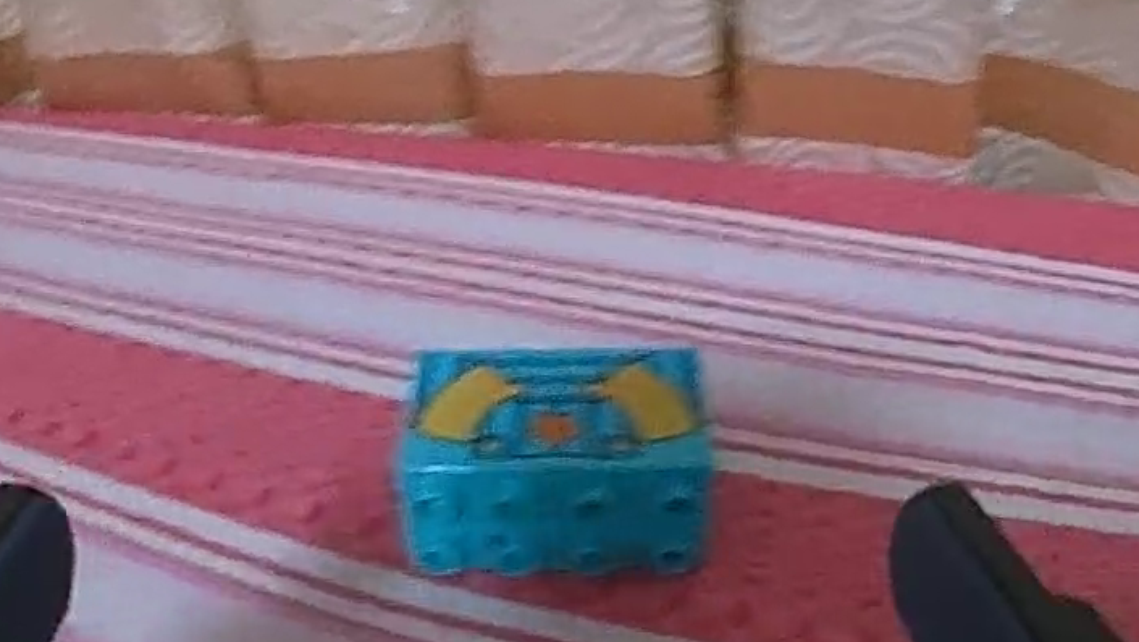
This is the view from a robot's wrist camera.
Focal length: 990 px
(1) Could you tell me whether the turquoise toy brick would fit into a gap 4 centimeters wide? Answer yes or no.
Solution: no
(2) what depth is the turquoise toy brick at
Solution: I'd estimate 19.0 centimeters.
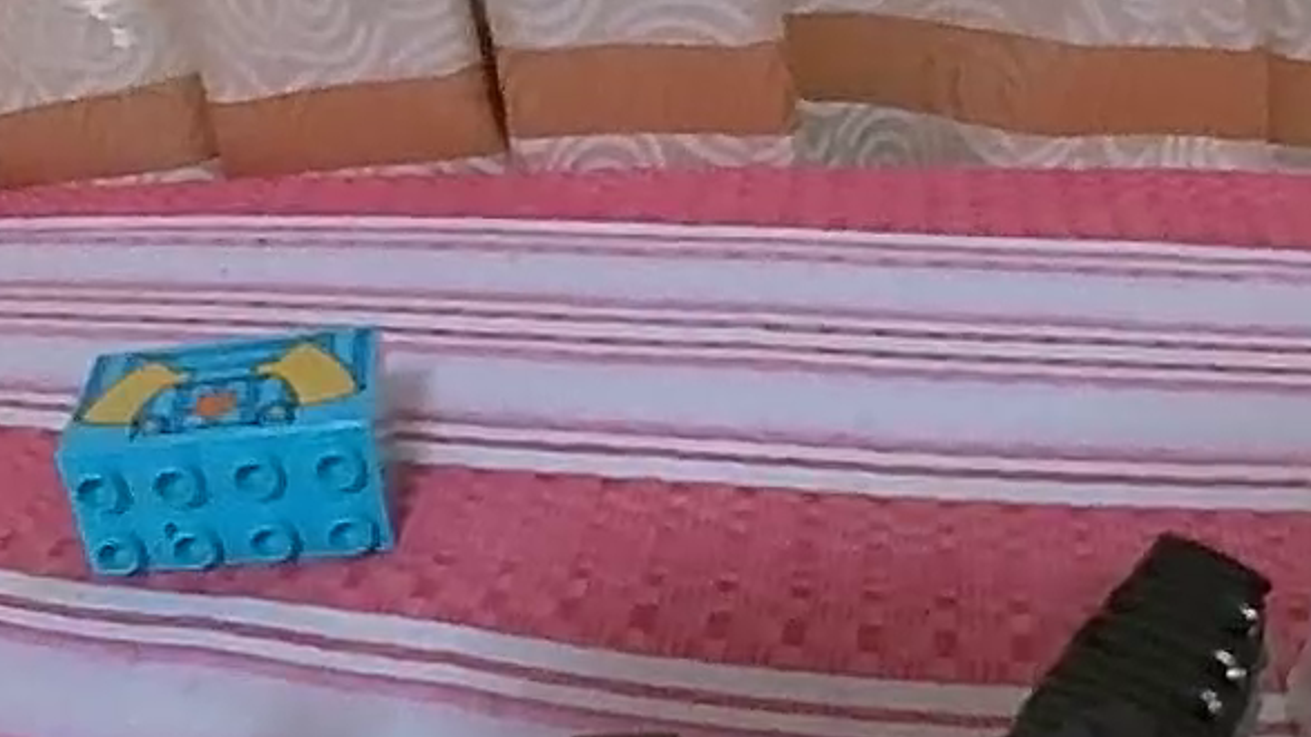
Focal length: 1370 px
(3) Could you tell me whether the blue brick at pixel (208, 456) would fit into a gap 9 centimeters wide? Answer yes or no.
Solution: yes
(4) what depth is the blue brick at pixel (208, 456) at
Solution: I'd estimate 26.2 centimeters.
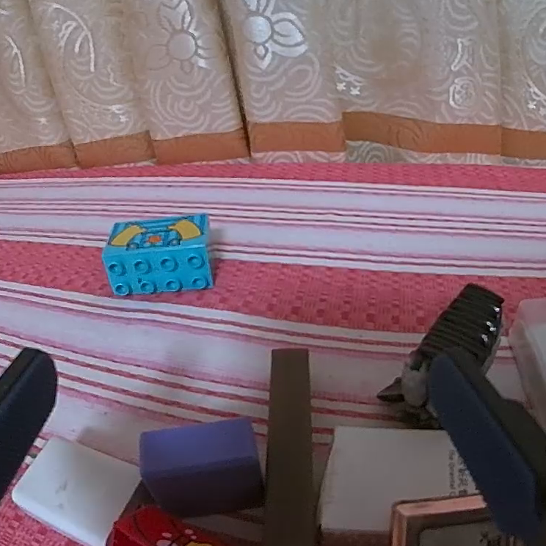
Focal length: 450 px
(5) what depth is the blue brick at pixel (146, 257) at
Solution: I'd estimate 25.9 centimeters.
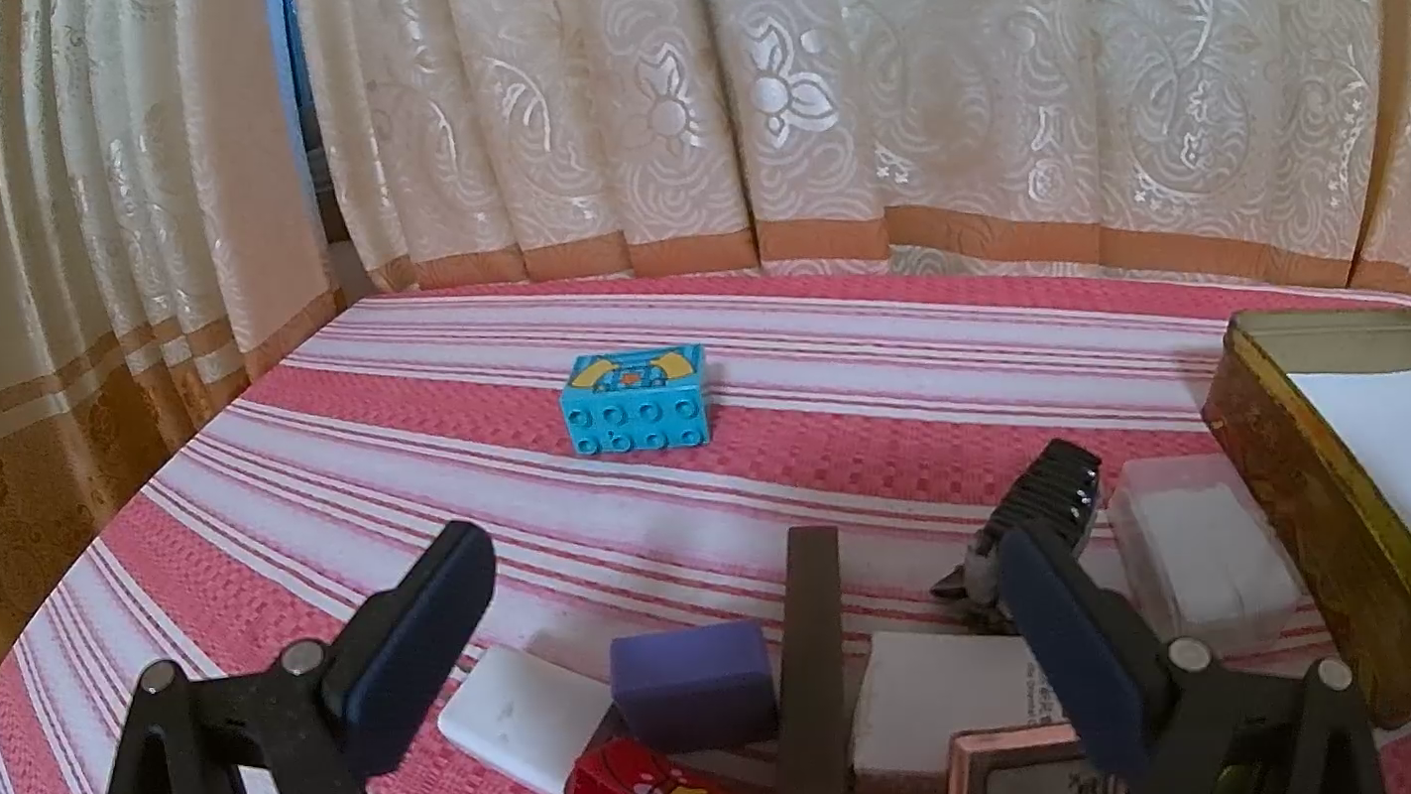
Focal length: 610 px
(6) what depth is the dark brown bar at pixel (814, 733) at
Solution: I'd estimate 12.5 centimeters.
